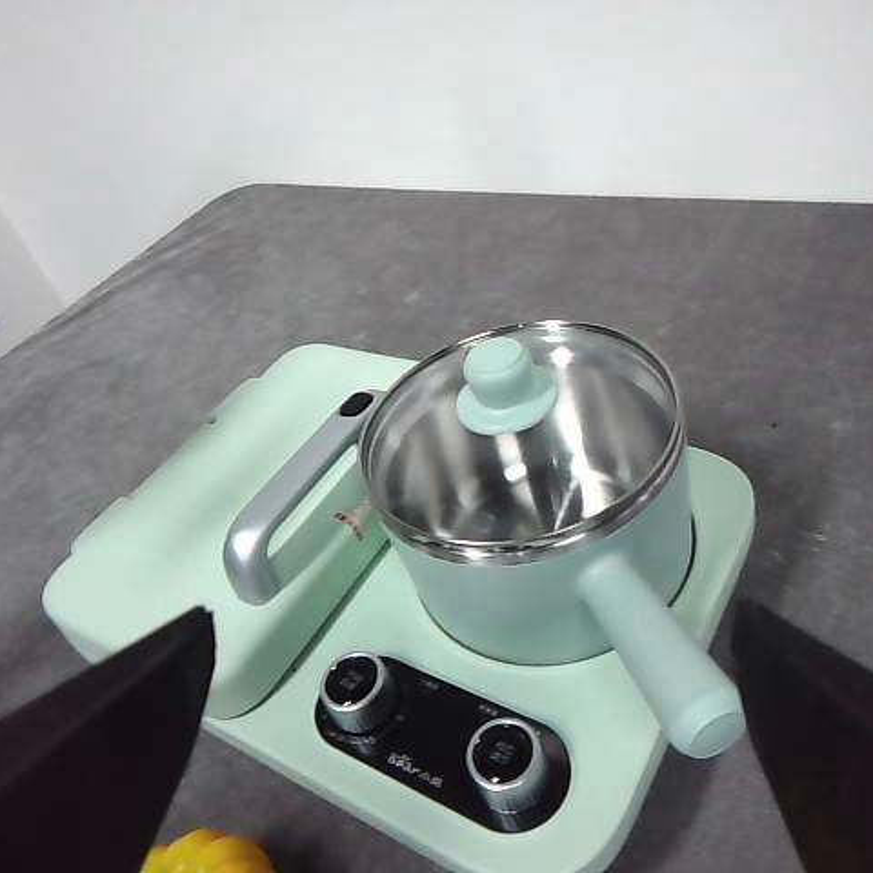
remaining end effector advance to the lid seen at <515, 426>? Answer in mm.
236 mm in the pointing direction.
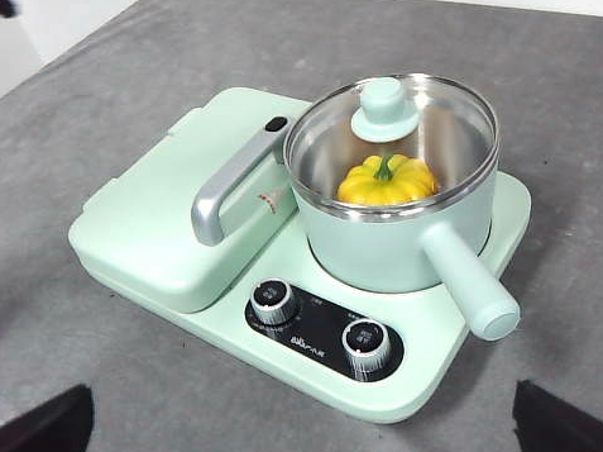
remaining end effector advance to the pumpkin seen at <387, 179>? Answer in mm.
335 mm in the pointing direction.
